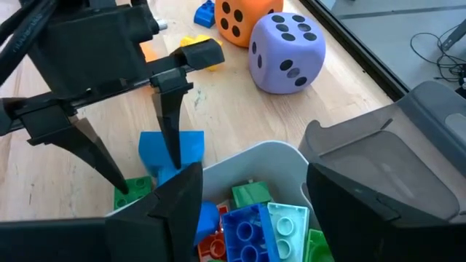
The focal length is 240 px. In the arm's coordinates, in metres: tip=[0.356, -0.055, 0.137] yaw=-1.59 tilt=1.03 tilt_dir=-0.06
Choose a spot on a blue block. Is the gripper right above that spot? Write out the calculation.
Blue block: at (248, 230)
Going straight down, the gripper lands at: (240, 224)
Error right in the picture ≈ 0.007 m
Error up in the picture ≈ -0.004 m
Picture right, in the arm's axes = (cos(yaw), sin(yaw)) = (cos(-1.59), sin(-1.59)) = (-0.019, -1.000)
Picture up, in the arm's axes = (-sin(yaw), cos(yaw)) = (1.000, -0.019)
Move = error right × picture right + error up × picture up = 0.007 × (-0.019, -1.000) + (-0.004) × (1.000, -0.019) = (-0.004, -0.007) m
Target = tip + move = (0.356, -0.055) + (-0.004, -0.007) = (0.352, -0.062) m
Distance to move = √((-0.004)² + (-0.007)²) = 0.008 m
Lined up (within 0.02 m)? 0.008 < 0.02, so yes
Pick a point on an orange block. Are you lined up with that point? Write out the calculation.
Orange block: at (238, 13)
Going straight down, the gripper lands at: (240, 224)
Error right in the picture ≈ -0.001 m
Error up in the picture ≈ 0.286 m
Picture right, in the arm's axes = (cos(yaw), sin(yaw)) = (cos(-1.59), sin(-1.59)) = (-0.019, -1.000)
Picture up, in the arm's axes = (-sin(yaw), cos(yaw)) = (1.000, -0.019)
Move = error right × picture right + error up × picture up = -0.001 × (-0.019, -1.000) + 0.286 × (1.000, -0.019) = (0.286, -0.004) m
Target = tip + move = (0.356, -0.055) + (0.286, -0.004) = (0.642, -0.059) m
Distance to move = √(0.286² + (-0.004)²) = 0.286 m
Lined up (within 0.02 m)? 0.286 ≥ 0.02, so no
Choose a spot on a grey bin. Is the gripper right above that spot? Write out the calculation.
Grey bin: at (395, 148)
Going straight down, the gripper lands at: (240, 224)
Error right in the picture ≈ 0.204 m
Error up in the picture ≈ 0.115 m
Picture right, in the arm's axes = (cos(yaw), sin(yaw)) = (cos(-1.59), sin(-1.59)) = (-0.019, -1.000)
Picture up, in the arm's axes = (-sin(yaw), cos(yaw)) = (1.000, -0.019)
Move = error right × picture right + error up × picture up = 0.204 × (-0.019, -1.000) + 0.115 × (1.000, -0.019) = (0.111, -0.206) m
Target = tip + move = (0.356, -0.055) + (0.111, -0.206) = (0.467, -0.261) m
Distance to move = √(0.111² + (-0.206)²) = 0.234 m
Lined up (within 0.02 m)? 0.234 ≥ 0.02, so no
